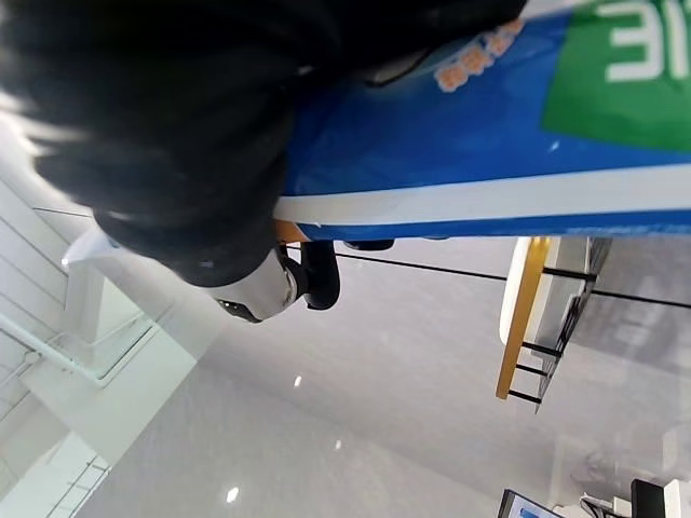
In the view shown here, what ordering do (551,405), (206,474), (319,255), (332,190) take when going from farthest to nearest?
(206,474) > (551,405) > (319,255) > (332,190)

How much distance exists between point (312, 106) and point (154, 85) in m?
0.038

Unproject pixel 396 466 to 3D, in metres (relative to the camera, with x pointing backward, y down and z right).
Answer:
(-1.353, 0.768, 0.269)

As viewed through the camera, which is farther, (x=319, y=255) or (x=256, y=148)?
(x=319, y=255)

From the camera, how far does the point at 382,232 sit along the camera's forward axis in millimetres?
88

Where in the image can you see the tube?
(485, 151)

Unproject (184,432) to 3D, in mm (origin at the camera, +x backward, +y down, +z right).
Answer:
(-1665, 775, -708)

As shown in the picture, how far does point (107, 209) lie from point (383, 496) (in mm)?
1531

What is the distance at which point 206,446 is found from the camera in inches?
62.65

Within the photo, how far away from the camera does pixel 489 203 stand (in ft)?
0.219

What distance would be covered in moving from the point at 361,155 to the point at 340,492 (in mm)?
1559

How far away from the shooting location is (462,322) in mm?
596

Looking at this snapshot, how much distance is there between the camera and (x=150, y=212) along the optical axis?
0.068 meters

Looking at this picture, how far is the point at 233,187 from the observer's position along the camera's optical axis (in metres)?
0.069

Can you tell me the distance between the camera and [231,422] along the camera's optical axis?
1641mm

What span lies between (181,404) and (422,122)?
2002 millimetres

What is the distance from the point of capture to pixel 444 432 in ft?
3.222

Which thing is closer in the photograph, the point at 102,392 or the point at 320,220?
the point at 320,220
